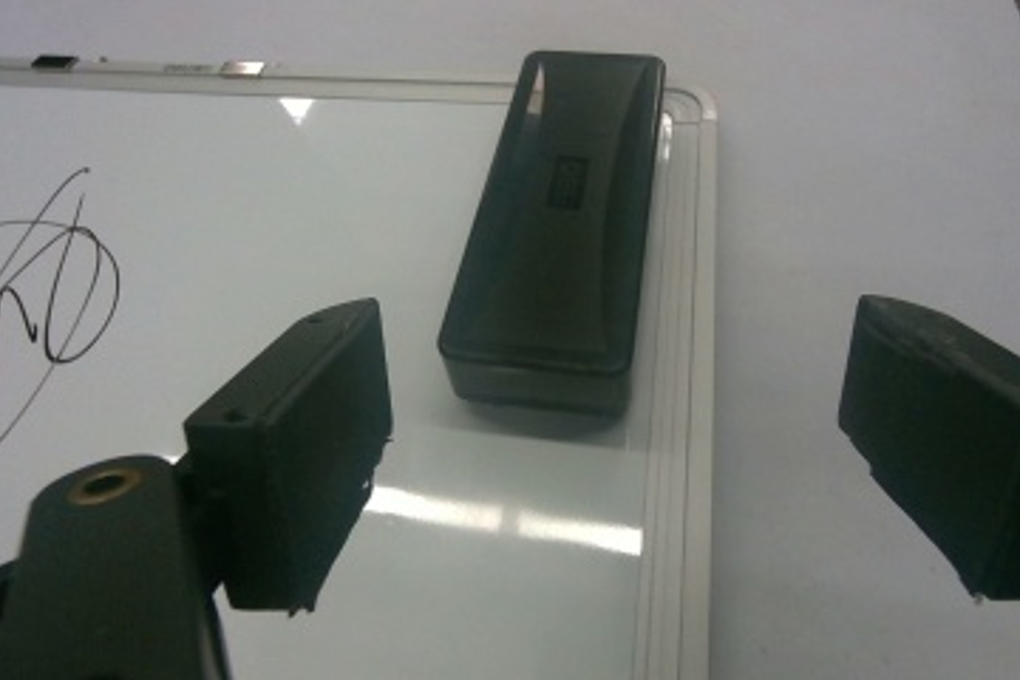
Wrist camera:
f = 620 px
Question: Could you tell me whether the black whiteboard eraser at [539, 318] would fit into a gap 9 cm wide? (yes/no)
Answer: Yes

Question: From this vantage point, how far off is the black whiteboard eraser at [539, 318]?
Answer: 16.3 cm

